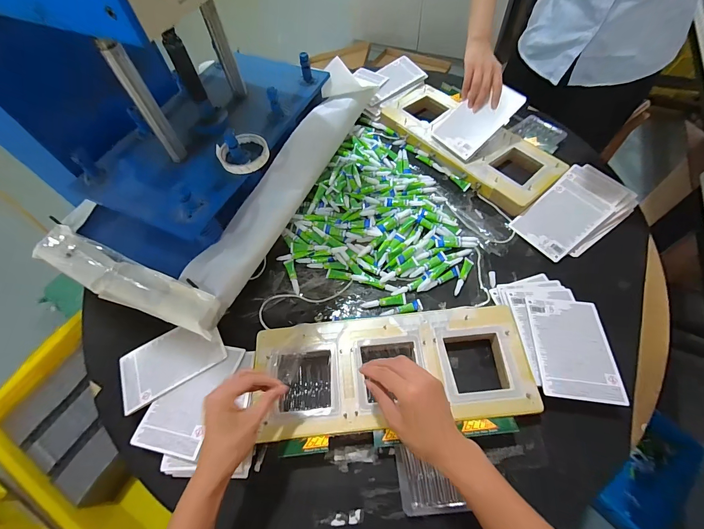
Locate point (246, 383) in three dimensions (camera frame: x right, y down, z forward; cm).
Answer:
(-13.0, 14.7, 40.0)

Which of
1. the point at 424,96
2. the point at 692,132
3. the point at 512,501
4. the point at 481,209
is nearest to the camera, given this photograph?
the point at 512,501

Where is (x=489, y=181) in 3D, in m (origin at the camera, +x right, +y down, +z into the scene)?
(0.291, -0.176, 0.690)

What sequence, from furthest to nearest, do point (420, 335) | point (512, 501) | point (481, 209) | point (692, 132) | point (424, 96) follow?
1. point (692, 132)
2. point (424, 96)
3. point (481, 209)
4. point (420, 335)
5. point (512, 501)

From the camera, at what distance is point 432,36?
7.176ft

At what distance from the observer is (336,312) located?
0.597 meters

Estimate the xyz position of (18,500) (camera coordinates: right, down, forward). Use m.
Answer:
(-0.678, 0.480, 0.660)

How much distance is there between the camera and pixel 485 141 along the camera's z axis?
0.707 metres

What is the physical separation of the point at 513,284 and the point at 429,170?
13.07 inches

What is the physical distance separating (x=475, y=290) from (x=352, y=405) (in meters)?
0.307

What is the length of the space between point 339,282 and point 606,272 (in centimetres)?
50.5

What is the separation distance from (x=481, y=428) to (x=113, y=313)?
650 mm

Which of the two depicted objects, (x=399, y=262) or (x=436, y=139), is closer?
(x=399, y=262)

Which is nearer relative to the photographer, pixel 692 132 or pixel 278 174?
pixel 278 174

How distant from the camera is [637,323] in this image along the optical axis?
0.564 m

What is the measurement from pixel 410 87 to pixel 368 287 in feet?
1.904

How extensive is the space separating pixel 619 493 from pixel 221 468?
4.401ft

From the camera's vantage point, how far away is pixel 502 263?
0.629m

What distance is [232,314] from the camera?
1.948 ft

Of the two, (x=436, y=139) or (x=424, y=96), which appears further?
(x=424, y=96)

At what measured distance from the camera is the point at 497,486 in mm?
323

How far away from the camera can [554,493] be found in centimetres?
48.1

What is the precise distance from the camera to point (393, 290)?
60.8 centimetres
